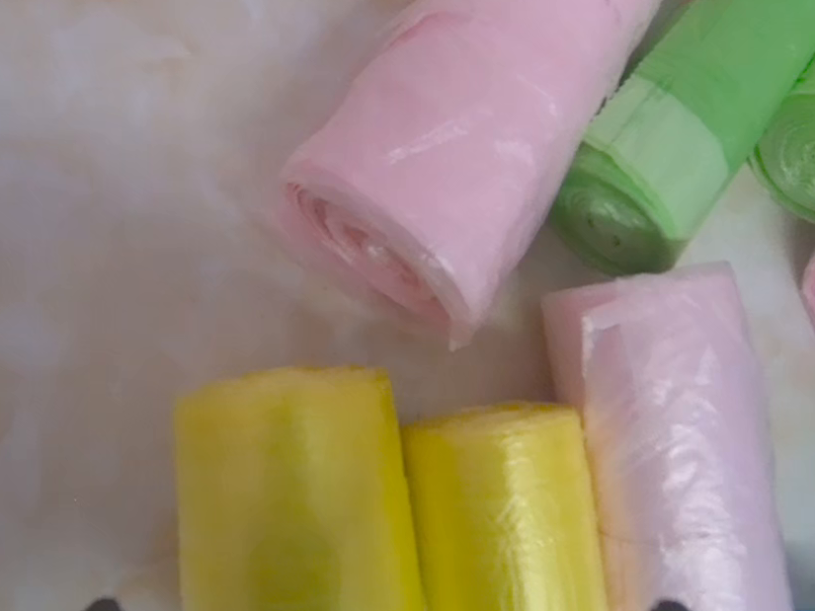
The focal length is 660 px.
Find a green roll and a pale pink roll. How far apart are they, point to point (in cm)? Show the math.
Green roll: at (673, 136), depth: about 16.9 cm
Pale pink roll: at (422, 182), depth: about 13.9 cm
Gap across the image: about 6.7 cm
Depth gap = 16.9 - 13.9 = 3.0 cm
Total distance = sqrt(gap across the image^2 + depth gap^2) = sqrt(6.7^2 + 3.0^2) = 7.3 cm
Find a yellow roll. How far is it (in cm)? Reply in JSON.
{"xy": [303, 605], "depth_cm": 12.4}
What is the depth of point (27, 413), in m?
0.15
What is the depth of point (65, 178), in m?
0.16
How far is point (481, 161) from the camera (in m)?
0.14
